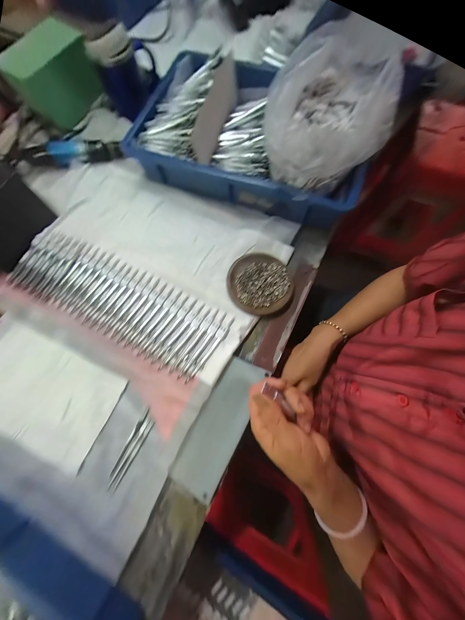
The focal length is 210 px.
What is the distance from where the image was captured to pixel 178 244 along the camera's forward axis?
0.400 m

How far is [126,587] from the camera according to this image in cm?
27.9

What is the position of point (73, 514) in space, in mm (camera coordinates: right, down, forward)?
(-226, 292, 298)

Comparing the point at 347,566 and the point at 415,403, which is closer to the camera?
the point at 415,403

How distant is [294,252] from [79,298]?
0.409 metres

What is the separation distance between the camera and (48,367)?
1.140 feet

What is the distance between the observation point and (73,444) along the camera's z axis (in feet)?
1.041

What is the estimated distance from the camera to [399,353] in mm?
239

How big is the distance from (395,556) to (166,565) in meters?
0.283

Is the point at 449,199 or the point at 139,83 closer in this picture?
the point at 139,83

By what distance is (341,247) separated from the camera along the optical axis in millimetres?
1073

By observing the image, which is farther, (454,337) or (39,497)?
(39,497)

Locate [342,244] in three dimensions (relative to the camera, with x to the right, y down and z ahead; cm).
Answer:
(55.3, -33.0, 105.1)

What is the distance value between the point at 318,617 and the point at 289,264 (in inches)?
25.68

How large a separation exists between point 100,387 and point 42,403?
0.089 m

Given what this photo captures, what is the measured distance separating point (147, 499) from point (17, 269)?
0.457 m

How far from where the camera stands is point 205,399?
31.4cm

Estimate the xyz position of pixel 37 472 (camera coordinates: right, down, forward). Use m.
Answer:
(-0.289, 0.241, 0.308)

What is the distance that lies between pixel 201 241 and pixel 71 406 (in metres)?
0.351

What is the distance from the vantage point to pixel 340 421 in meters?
0.292

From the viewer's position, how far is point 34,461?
0.312 meters

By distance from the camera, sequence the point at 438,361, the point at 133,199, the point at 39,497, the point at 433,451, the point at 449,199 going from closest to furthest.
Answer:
the point at 433,451
the point at 438,361
the point at 39,497
the point at 133,199
the point at 449,199

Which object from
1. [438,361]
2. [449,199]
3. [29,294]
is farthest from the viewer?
[449,199]
